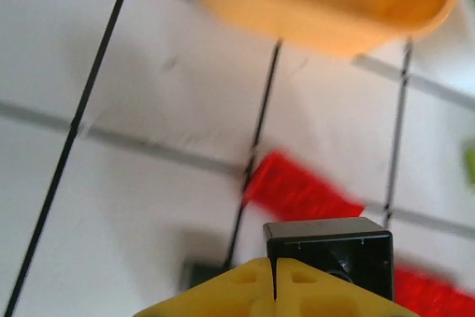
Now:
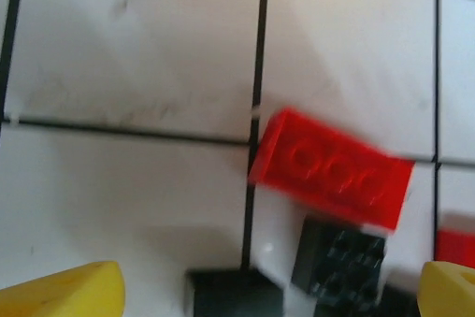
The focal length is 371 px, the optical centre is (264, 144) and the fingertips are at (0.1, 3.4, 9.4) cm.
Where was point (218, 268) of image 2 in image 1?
[207, 262]
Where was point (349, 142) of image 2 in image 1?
[318, 183]
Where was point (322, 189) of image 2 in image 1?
[294, 213]
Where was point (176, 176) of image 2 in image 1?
[189, 187]
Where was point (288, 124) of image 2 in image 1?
[275, 162]
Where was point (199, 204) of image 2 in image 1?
[203, 211]
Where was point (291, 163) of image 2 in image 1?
[274, 189]
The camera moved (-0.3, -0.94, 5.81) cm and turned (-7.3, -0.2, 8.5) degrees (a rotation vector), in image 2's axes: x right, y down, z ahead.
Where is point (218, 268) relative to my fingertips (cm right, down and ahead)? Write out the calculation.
In image 1: (207, 262)
Lens distortion: small
With the camera's turn undone = (207, 262) rotated by (7.3, 0.2, -8.5) degrees = (224, 219)
Disparity in y = 219 - 268 = -49 px
Pixels from centre = 219 - 144 = 75 px
Depth = (focal length × move down - pixels from centre × move ahead) / disparity = (371 × (-0.94) - 75 × 5.81) / (-49) = (-348.74 - 435.75) / (-49) = -784.49 / (-49) = 16.0 cm
Right of the camera = (x - centre x) × depth / focal length = (218 - 264) × 16.0 / 371 = -2.0 cm
Down from the camera = (y - centre y) × depth / focal length = (268 - 144) × 16.0 / 371 = 5.3 cm
From the fingertips = (right, down, depth) - fingertips = (-2.0, 5.3, 16.0) - (0.1, 3.4, 9.4) = (-2.1, 1.9, 6.6) cm
Is that point where the fingertips would close? no
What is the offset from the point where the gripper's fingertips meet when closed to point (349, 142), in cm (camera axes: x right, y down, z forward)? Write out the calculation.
In image 1: (318, 183)
Lens distortion: small
With the camera's turn undone = (318, 183) rotated by (7.3, 0.2, -8.5) degrees = (321, 127)
Disparity in x = 321 - 349 = -28 px
Pixels from centre = 321 - 264 = 57 px
Depth = (focal length × move right - pixels from centre × move ahead) / disparity = (371 × (-0.3) - 57 × 5.81) / (-28) = (-111.3 - 331.17) / (-28) = -442.47 / (-28) = 15.8 cm
Right of the camera = (x - centre x) × depth / focal length = (349 - 264) × 15.8 / 371 = 3.6 cm
Down from the camera = (y - centre y) × depth / focal length = (142 - 144) × 15.8 / 371 = -0.1 cm
From the fingertips = (right, down, depth) - fingertips = (3.6, -0.1, 15.8) - (0.1, 3.4, 9.4) = (3.5, -3.5, 6.4) cm
Is that point where the fingertips would close? no
